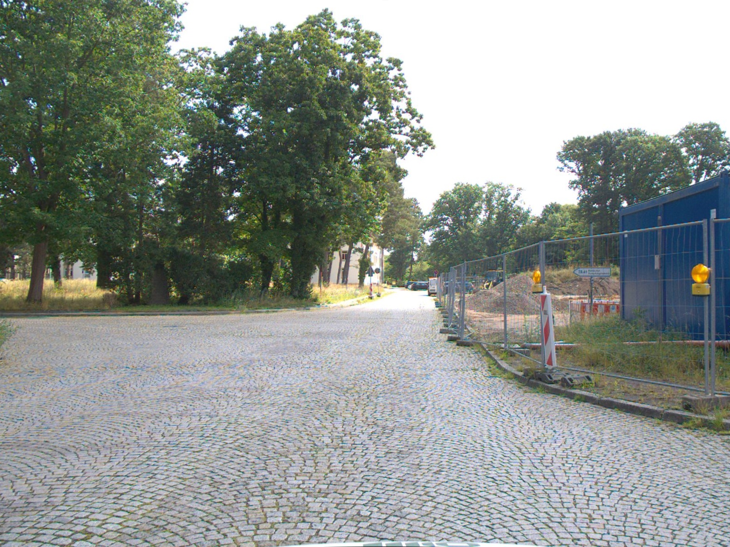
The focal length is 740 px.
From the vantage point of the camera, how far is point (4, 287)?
40.5m

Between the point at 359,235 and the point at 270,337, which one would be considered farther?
the point at 359,235

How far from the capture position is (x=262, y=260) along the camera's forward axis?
48384 millimetres

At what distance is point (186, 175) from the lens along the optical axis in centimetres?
4258

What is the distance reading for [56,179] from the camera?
34302 millimetres

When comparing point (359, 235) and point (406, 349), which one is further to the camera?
point (359, 235)

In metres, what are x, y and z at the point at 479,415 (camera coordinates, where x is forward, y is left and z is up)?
(8.66, -1.35, -1.60)

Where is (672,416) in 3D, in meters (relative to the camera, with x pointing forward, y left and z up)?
(7.99, -3.37, -1.50)

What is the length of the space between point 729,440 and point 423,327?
63.7 feet

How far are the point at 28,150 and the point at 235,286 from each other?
1411 cm

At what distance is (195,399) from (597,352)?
23.0ft

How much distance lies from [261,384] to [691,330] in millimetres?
7769

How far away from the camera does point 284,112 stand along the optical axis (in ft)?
139

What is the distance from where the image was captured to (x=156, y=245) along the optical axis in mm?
41796

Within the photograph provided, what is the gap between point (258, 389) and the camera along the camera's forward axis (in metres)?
10.8

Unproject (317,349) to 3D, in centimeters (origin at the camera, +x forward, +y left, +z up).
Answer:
(1677, 107, -165)

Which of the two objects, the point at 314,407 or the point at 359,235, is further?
the point at 359,235

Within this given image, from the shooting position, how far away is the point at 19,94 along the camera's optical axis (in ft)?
98.0

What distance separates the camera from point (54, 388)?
1116cm

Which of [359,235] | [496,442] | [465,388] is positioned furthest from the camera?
[359,235]

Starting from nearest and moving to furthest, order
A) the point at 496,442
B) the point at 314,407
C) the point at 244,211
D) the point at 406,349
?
the point at 496,442, the point at 314,407, the point at 406,349, the point at 244,211

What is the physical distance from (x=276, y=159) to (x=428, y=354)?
1070 inches

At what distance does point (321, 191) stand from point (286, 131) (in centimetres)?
387
